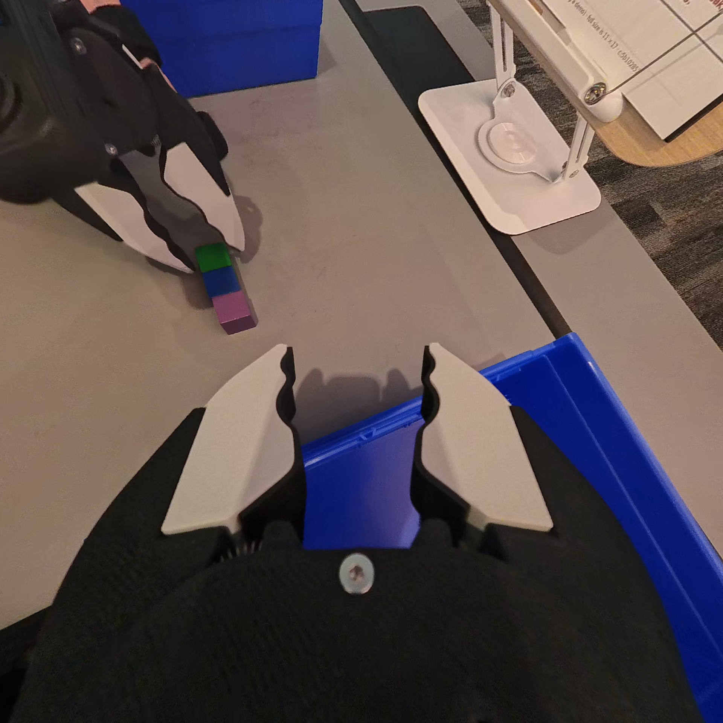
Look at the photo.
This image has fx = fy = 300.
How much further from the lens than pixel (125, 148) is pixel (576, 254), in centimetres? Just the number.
17.5
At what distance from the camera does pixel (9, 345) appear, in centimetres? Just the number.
24.1
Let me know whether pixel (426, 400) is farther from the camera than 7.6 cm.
yes
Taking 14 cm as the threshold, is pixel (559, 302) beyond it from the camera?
yes
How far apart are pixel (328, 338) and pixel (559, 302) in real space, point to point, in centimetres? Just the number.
25.0
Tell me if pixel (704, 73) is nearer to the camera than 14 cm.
no
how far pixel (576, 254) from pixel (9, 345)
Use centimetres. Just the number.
54.6
